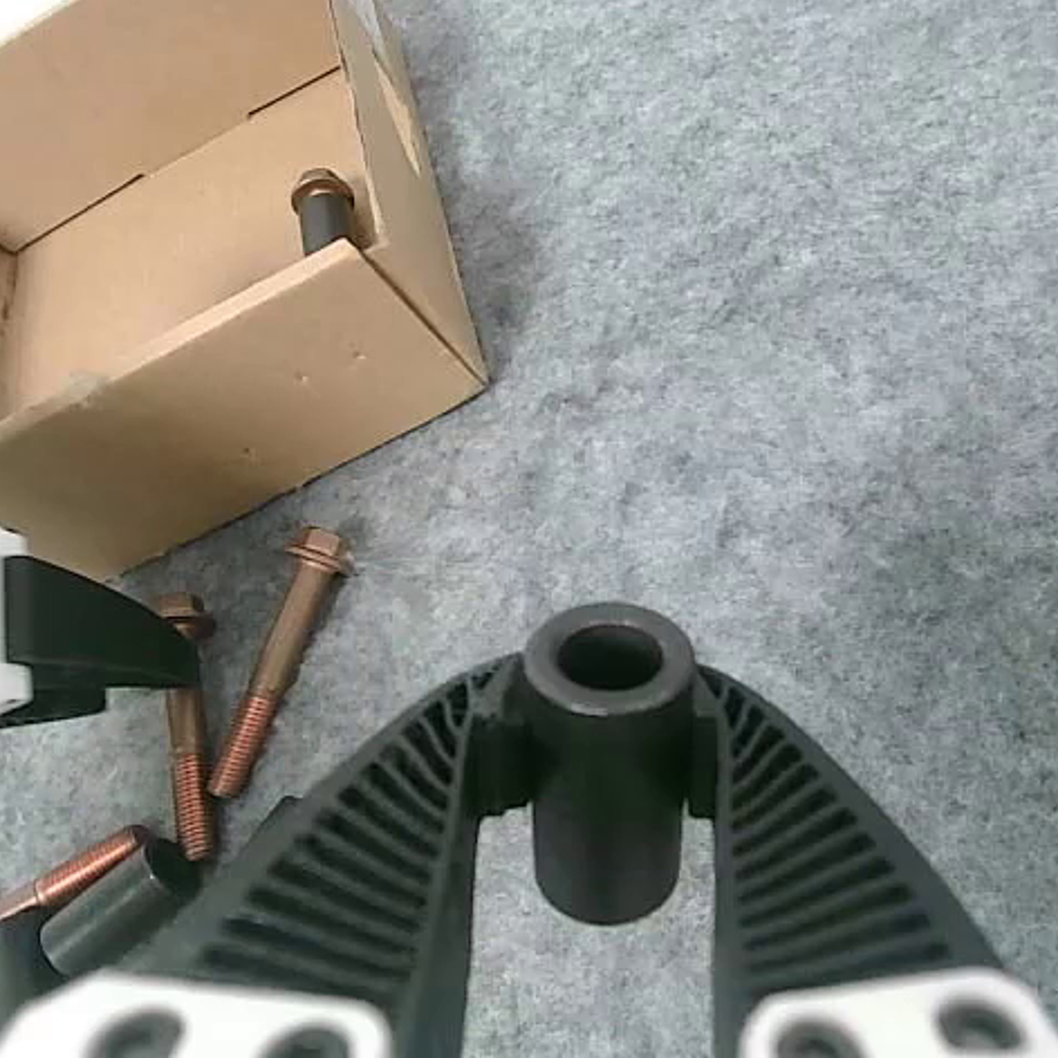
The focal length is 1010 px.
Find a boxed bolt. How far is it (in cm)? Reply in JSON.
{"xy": [323, 205], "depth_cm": 33.8}
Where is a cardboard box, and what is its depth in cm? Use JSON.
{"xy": [220, 397], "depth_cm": 26.6}
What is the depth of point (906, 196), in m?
0.282
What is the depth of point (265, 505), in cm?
31.1
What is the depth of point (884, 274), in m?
0.273
